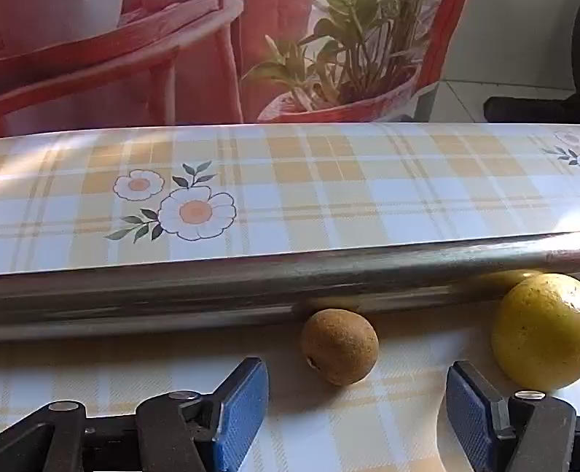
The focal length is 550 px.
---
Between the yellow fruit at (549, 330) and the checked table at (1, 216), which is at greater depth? the checked table
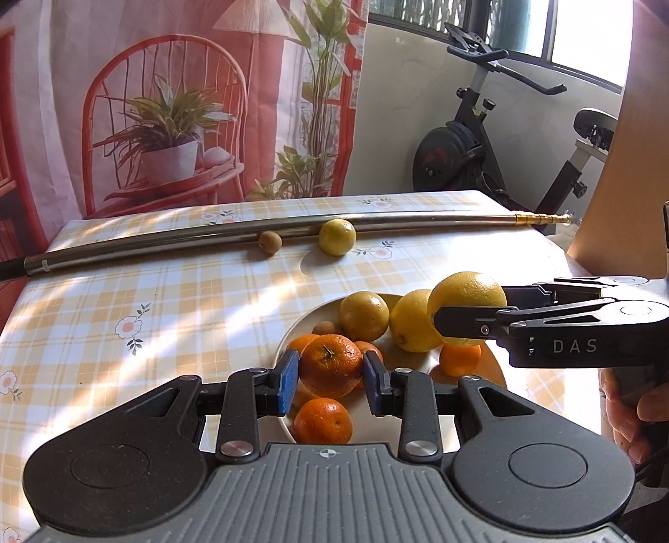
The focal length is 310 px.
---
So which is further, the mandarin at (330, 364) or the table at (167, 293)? the table
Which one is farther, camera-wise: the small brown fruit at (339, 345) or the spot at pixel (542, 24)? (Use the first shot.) the spot at pixel (542, 24)
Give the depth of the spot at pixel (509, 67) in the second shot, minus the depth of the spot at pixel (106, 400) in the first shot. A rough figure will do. 33 inches
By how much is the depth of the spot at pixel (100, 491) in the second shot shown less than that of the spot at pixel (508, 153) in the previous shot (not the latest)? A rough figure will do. 12 inches
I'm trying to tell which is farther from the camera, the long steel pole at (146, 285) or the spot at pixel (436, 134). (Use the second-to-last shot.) the spot at pixel (436, 134)
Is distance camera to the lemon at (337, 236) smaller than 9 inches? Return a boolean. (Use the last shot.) false
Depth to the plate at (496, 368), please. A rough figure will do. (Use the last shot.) 10 inches
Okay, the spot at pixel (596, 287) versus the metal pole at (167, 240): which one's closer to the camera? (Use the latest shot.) the spot at pixel (596, 287)
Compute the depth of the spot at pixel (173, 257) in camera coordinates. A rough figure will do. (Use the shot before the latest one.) 10 inches
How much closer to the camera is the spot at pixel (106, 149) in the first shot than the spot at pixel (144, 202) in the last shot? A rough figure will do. 11 inches
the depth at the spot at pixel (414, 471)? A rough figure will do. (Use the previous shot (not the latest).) 7 inches
